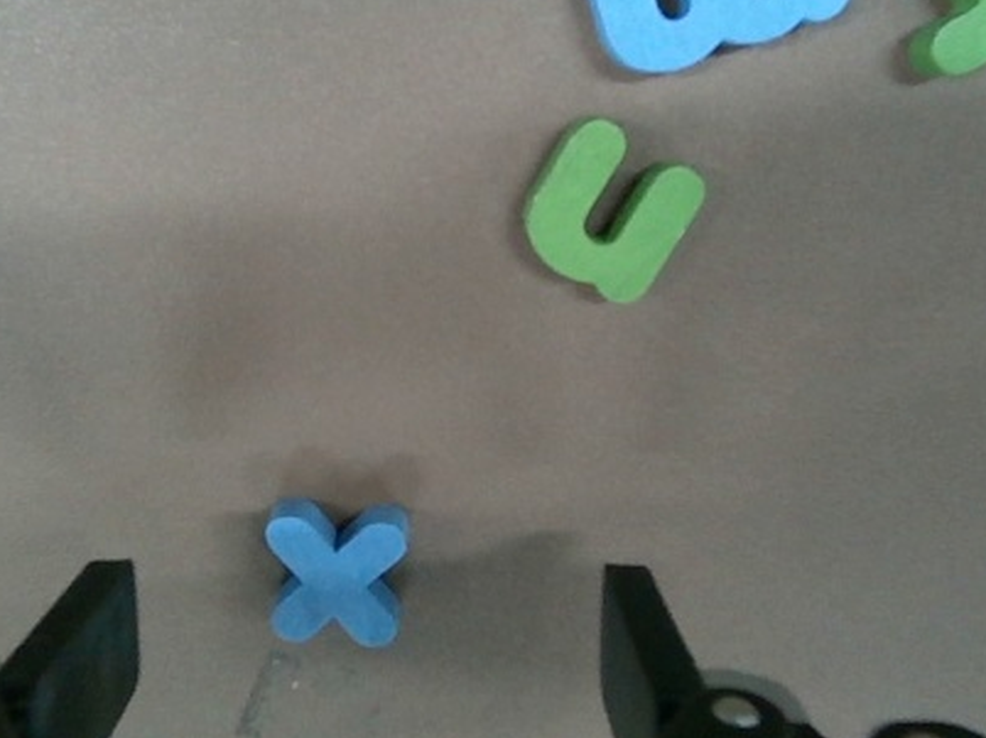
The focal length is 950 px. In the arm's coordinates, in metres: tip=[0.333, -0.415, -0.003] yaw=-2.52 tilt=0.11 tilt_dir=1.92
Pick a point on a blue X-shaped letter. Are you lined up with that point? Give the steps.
Blue X-shaped letter: pixel (334, 567)
Where the gripper would land: (368, 627)
Gap right in the image ≈ -0.005 m
Gap up in the image ≈ 0.012 m
Image right, in the arm's axes = (cos(yaw), sin(yaw)) = (cos(-2.52), sin(-2.52)) = (-0.813, -0.582)
Image up, in the arm's axes = (-sin(yaw), cos(yaw)) = (0.582, -0.813)
Move = gap right · image right + gap up · image up = -0.005 · (-0.813, -0.582) + 0.012 · (0.582, -0.813) = (0.011, -0.007) m
Target = tip + move = (0.333, -0.415) + (0.011, -0.007) = (0.344, -0.422) m
Length of the move = √(0.011² + (-0.007)²) = 0.013 m
Lined up (within 0.02 m)? 0.013 < 0.02, so yes
